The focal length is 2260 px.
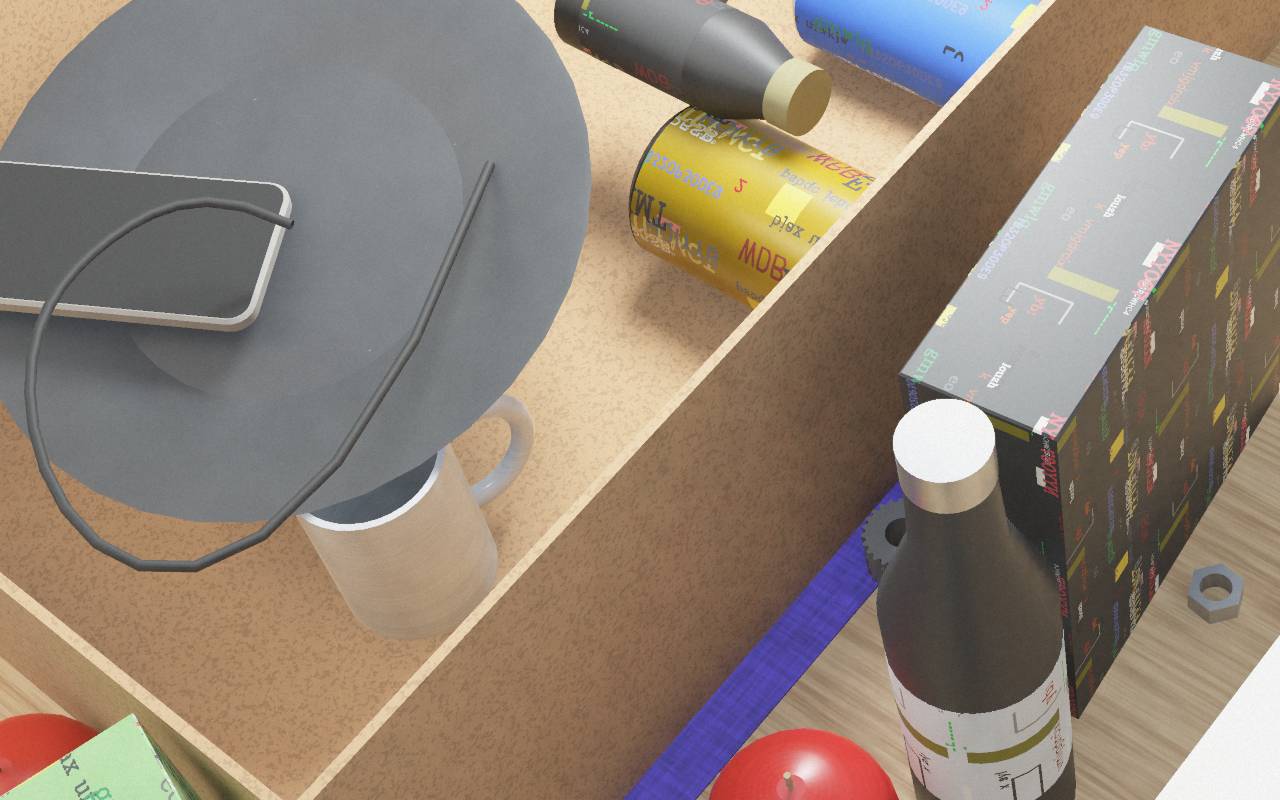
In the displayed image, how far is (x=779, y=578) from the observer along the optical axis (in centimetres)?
89.4

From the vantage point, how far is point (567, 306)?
1.02 m

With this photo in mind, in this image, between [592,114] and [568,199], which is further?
[592,114]

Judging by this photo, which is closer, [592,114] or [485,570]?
[485,570]

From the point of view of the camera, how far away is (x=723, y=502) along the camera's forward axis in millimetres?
828

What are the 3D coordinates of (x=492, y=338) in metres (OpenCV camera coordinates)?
(-0.058, -0.024, 0.889)

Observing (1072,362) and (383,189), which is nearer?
(1072,362)

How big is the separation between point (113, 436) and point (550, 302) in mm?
186

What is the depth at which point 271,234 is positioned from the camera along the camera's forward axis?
926mm

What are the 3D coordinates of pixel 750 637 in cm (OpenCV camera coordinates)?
(4.4, 9.4, 89.8)

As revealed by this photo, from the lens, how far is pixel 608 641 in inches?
31.87

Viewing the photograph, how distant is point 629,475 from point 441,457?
0.444ft

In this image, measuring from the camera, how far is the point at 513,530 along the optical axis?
3.144 feet

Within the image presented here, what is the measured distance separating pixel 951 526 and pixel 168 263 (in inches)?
15.26

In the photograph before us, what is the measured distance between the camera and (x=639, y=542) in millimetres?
794

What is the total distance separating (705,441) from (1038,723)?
0.15 meters

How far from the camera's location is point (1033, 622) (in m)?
0.72
